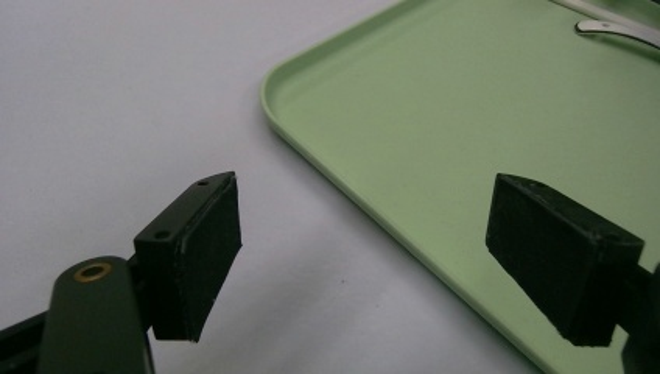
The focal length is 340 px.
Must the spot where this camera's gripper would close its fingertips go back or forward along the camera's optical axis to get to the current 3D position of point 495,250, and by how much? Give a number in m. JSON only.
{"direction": "back", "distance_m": 0.019}

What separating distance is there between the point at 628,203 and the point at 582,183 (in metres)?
0.028

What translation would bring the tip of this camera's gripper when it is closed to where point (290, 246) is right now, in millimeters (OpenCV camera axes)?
(-28, 21, 45)

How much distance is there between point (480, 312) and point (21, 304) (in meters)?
0.187

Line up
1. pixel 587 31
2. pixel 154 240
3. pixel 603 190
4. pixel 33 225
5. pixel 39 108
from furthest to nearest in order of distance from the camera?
1. pixel 587 31
2. pixel 603 190
3. pixel 39 108
4. pixel 33 225
5. pixel 154 240

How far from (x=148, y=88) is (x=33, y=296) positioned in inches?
4.73

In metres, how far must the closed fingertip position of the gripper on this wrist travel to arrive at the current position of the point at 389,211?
0.063

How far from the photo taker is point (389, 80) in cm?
22.5

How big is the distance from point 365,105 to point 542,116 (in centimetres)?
12.5

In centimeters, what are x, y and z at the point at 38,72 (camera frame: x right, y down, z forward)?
(-16.5, -6.5, 19.0)

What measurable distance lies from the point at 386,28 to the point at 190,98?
0.498ft

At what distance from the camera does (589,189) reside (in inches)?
7.95

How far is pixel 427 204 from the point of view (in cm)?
17.9

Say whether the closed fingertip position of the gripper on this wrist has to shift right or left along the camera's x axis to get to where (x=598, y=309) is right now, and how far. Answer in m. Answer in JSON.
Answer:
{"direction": "right", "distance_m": 0.044}

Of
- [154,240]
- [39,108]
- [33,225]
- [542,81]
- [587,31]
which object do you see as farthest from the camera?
[587,31]

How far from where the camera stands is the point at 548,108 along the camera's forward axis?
23.5 centimetres

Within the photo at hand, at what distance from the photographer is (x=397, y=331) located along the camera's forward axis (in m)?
0.146

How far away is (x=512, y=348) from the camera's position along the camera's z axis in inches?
5.82

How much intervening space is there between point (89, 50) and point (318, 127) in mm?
149

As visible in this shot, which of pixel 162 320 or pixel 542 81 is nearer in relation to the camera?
pixel 162 320

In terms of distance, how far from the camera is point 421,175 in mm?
188

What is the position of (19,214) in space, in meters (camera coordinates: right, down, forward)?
(-0.137, 0.012, 0.148)

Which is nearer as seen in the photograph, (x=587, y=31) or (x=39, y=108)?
(x=39, y=108)

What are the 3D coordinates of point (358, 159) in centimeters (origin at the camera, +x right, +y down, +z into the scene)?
(1.6, -1.5, 18.8)

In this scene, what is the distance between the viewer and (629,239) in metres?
0.063

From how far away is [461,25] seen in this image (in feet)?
0.897

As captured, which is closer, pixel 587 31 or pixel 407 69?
pixel 407 69
